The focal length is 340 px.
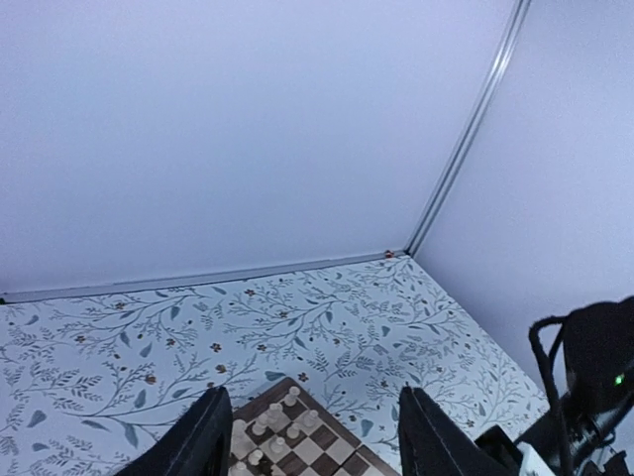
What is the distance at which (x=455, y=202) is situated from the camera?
86.0 centimetres

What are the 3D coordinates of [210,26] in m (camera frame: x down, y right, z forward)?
(-0.273, -0.137, 0.375)

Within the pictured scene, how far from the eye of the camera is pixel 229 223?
0.592 meters

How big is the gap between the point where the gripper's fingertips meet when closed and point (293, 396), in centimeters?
35.0

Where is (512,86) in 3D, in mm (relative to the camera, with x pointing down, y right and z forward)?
(-362, 490, 684)

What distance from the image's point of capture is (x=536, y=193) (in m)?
0.668

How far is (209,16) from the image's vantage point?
0.365 m

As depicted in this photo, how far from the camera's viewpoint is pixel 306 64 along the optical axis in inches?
19.03

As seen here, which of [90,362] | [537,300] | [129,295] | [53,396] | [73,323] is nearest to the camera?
[53,396]

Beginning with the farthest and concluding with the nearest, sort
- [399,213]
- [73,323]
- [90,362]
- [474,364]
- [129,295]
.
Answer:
[399,213] > [474,364] > [129,295] > [73,323] > [90,362]

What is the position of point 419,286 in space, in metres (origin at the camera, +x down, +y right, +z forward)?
(0.131, 0.262, 0.810)

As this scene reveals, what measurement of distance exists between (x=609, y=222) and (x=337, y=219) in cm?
61.0

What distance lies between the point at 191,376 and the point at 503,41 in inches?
38.10

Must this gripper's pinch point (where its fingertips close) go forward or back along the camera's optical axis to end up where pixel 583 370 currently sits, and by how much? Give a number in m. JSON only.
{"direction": "forward", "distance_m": 0.060}

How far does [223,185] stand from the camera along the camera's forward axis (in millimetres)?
539

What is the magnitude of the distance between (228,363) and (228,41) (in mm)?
462

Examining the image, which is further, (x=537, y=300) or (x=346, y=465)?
(x=537, y=300)

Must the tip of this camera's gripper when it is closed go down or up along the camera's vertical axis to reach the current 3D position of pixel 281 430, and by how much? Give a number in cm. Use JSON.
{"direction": "down", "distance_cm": 20.1}

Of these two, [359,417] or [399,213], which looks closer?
[359,417]

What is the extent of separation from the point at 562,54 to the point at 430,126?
386mm

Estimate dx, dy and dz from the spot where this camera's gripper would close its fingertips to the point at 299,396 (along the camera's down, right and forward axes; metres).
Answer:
(0.175, -0.021, 0.342)

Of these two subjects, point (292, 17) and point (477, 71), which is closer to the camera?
point (292, 17)

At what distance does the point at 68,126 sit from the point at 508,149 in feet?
2.893

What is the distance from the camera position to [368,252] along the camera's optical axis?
885 mm

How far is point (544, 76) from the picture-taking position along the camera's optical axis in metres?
0.610

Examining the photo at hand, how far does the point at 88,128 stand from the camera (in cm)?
36.6

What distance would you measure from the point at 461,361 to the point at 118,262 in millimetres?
681
